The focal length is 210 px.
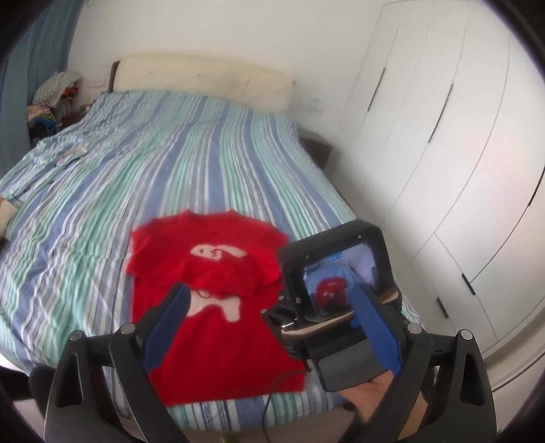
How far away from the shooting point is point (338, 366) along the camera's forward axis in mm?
120

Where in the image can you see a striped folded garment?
(56,88)

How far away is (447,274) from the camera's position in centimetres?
82.2

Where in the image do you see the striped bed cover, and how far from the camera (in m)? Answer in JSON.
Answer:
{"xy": [191, 163], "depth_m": 0.792}

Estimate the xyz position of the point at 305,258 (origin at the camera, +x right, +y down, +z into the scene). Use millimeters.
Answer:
(24, 22, 140)

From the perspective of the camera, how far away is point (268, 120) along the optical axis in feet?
4.834

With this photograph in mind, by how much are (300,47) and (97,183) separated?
186.1cm

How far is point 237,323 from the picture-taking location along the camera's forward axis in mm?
365

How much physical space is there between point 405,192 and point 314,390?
1301mm

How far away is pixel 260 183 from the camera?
0.794m

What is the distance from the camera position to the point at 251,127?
1332 millimetres

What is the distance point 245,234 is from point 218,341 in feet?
0.974

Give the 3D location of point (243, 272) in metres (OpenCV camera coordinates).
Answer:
(-0.059, 0.104, 0.457)

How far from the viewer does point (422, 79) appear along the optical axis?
2.947 ft

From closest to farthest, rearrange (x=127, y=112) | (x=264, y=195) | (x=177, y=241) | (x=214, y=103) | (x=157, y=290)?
(x=157, y=290) < (x=177, y=241) < (x=264, y=195) < (x=127, y=112) < (x=214, y=103)

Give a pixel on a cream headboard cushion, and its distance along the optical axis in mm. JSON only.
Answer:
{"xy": [204, 78], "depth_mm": 1301}

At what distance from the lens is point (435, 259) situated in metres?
0.915

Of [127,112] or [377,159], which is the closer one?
[127,112]

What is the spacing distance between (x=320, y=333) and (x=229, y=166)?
80.6 cm

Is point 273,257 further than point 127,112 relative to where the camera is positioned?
No

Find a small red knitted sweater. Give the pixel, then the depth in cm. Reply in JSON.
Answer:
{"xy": [218, 327], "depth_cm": 34.8}
